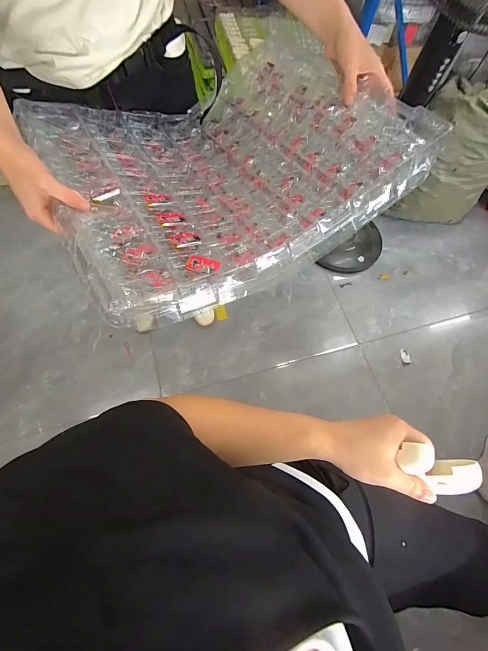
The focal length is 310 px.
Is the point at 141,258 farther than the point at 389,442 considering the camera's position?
Yes

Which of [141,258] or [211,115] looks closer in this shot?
[141,258]

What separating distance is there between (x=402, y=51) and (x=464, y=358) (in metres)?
1.153

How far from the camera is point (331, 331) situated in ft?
4.206

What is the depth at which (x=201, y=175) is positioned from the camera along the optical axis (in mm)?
491

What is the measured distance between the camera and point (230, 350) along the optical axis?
47.38 inches

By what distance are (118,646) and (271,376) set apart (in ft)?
3.510

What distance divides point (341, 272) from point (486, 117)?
0.704 meters

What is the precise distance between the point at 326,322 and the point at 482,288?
759 mm

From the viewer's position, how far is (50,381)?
1.088 meters

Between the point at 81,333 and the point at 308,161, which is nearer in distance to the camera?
the point at 308,161

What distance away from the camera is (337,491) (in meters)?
0.469

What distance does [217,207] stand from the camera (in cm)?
45.2

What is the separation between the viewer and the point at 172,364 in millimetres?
1169

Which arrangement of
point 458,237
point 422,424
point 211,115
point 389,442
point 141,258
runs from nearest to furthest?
point 389,442 < point 141,258 < point 211,115 < point 422,424 < point 458,237

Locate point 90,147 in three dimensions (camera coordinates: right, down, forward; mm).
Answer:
(-211, -245, 427)

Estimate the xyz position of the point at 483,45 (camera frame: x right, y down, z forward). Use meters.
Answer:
(1.103, -1.292, 1.427)

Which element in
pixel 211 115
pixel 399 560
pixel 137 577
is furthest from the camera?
pixel 211 115

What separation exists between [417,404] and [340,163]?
3.229 ft

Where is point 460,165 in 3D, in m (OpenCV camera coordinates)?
(0.837, -0.618, 1.196)

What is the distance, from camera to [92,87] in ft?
1.472

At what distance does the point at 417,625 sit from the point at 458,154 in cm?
157.5

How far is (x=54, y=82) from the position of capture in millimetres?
441
